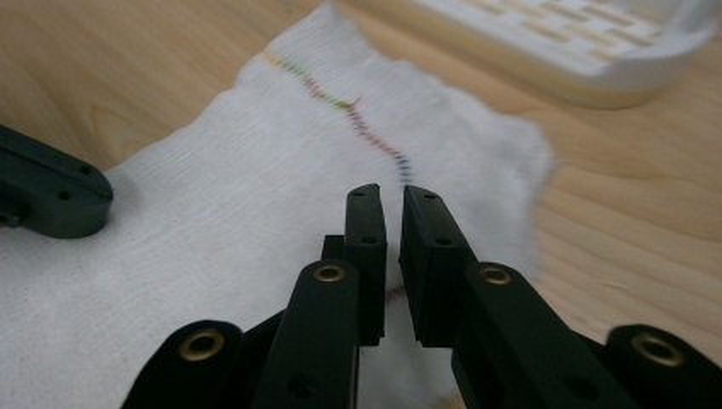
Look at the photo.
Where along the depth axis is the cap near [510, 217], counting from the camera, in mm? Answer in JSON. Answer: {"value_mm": null}
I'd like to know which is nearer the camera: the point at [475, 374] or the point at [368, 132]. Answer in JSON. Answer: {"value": "point at [475, 374]"}
